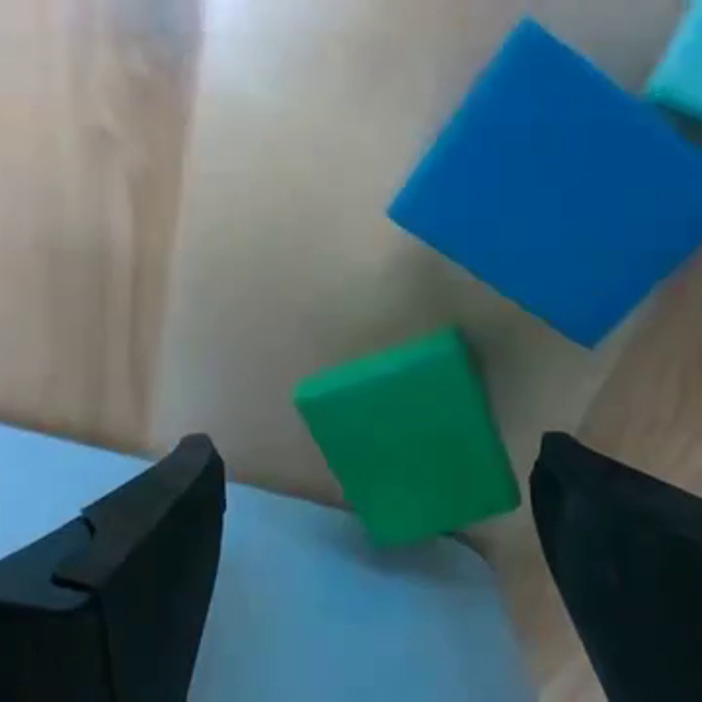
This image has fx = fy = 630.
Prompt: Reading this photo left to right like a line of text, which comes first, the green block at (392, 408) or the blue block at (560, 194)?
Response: the green block

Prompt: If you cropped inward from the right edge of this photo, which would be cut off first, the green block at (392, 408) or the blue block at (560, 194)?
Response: the blue block

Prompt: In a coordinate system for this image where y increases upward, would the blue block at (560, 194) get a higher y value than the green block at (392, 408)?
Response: yes

